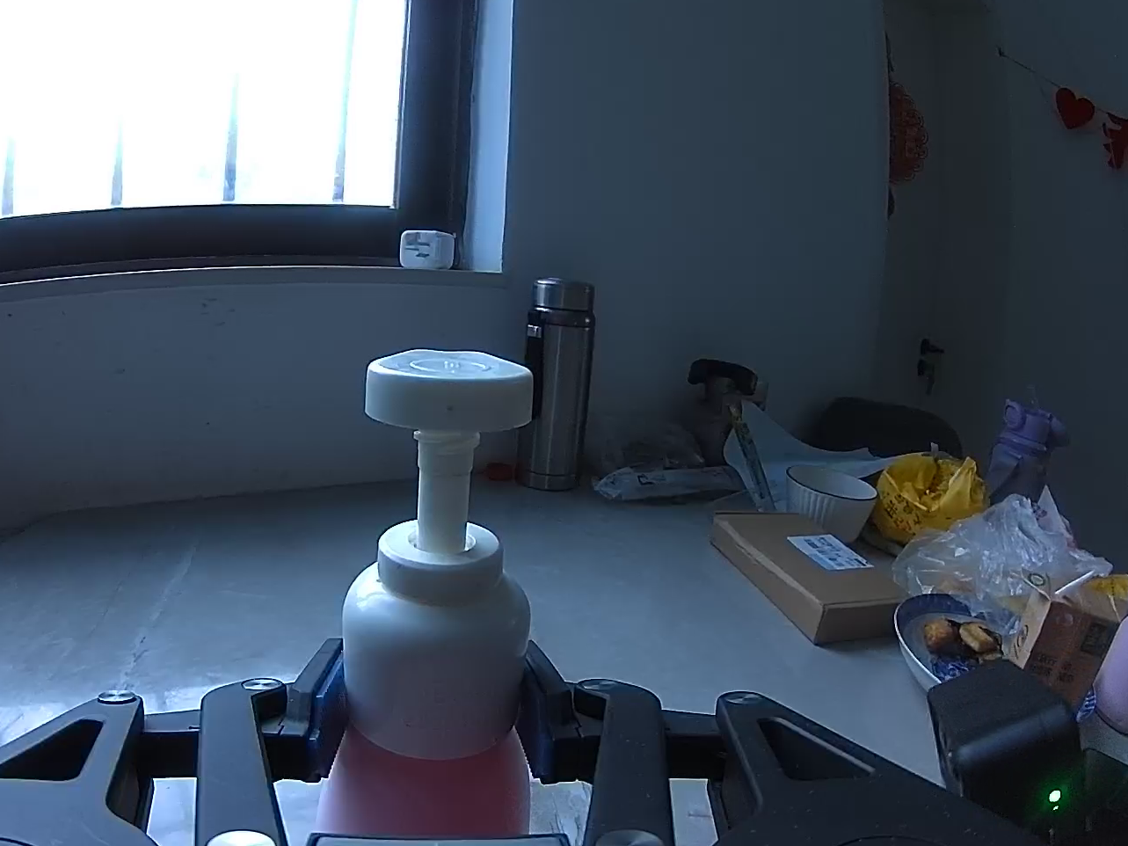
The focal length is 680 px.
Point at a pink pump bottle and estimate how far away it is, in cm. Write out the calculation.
Position in the image: (433, 655)
Edge pixels: (347, 593), (525, 595)
Size in the image = sqrt((525 - 347)^2 + (595 - 593)^2) = 178 px
Physical size ≈ 3.0 cm
Distance = focal length * physical size / size in the image = 680 * 3.0 / 178 = 11.5 cm
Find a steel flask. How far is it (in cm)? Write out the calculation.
Position in the image: (556, 382)
Edge pixels: (547, 490), (565, 279)
Size in the image = sqrt((565 - 547)^2 + (490 - 279)^2) = 212 px
Physical size ≈ 25.8 cm
Distance = focal length * physical size / size in the image = 680 * 25.8 / 212 = 82.8 cm
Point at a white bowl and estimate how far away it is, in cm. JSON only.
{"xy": [829, 497], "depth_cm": 68.1}
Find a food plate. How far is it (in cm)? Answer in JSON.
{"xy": [948, 642], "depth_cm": 47.8}
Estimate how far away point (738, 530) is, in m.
0.661
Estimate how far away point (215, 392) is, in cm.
71.3
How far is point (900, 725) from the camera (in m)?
0.412
